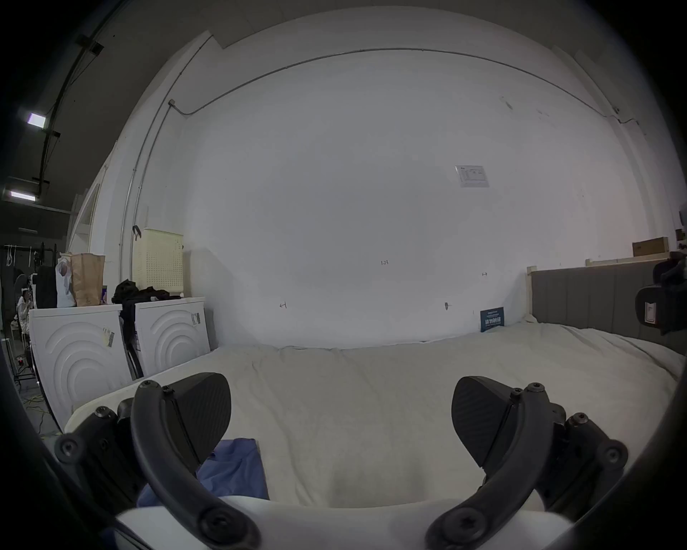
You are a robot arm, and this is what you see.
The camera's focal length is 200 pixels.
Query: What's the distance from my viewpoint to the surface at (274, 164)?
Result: 1.286 metres
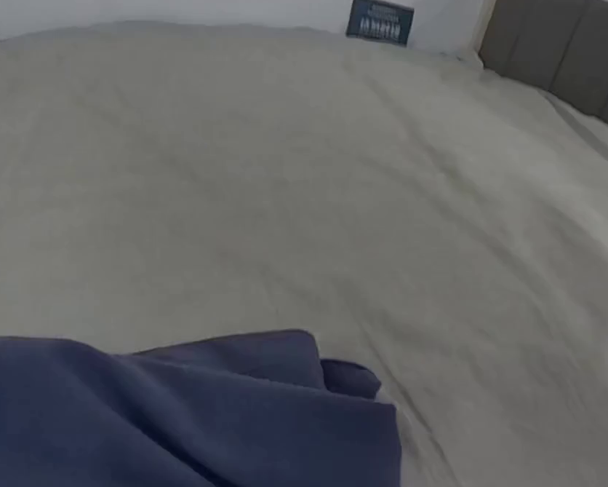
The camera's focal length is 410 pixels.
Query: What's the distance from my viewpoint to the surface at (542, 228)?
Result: 0.288 metres
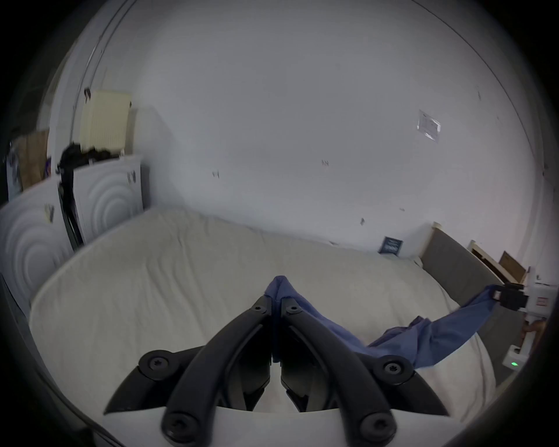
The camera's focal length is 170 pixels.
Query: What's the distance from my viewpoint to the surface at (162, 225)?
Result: 0.745 metres
